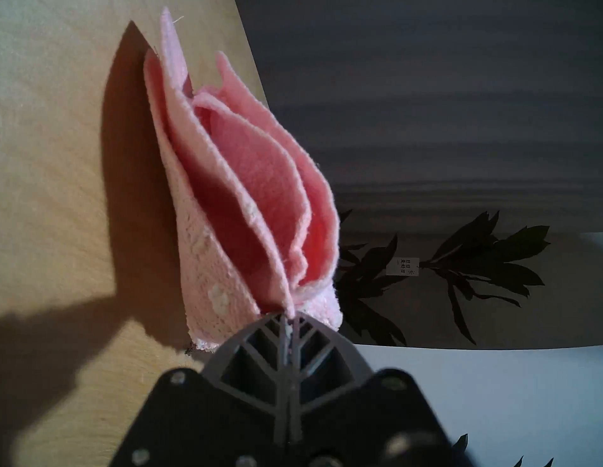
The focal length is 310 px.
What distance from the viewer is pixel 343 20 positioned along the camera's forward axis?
72.3 cm

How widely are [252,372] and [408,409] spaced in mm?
47

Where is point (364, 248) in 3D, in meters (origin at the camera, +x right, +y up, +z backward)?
(0.261, -0.061, -1.257)

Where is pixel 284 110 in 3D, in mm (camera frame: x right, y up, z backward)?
(-53, 394, -968)

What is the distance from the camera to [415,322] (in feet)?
4.009

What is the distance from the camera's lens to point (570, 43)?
0.651m

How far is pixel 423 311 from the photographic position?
48.13 inches

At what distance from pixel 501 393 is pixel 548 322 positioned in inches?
30.66

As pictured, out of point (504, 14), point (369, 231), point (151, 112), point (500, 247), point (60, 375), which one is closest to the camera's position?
point (60, 375)

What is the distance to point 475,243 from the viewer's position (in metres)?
1.161

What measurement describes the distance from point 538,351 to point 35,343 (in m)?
1.001

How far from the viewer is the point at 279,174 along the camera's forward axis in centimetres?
14.4

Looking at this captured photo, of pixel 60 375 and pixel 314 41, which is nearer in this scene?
pixel 60 375

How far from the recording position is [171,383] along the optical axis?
0.073 metres

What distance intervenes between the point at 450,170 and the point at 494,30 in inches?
20.34

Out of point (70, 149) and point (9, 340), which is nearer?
point (9, 340)

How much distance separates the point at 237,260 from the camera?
0.142m

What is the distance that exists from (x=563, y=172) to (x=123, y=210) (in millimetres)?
1426

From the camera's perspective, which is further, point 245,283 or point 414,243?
point 414,243

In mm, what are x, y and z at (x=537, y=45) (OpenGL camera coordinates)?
(625, 494, -685)

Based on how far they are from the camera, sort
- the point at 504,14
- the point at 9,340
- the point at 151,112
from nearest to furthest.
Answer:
the point at 9,340 → the point at 151,112 → the point at 504,14

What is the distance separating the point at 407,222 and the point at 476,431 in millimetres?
905

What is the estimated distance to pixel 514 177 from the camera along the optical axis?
3.606ft
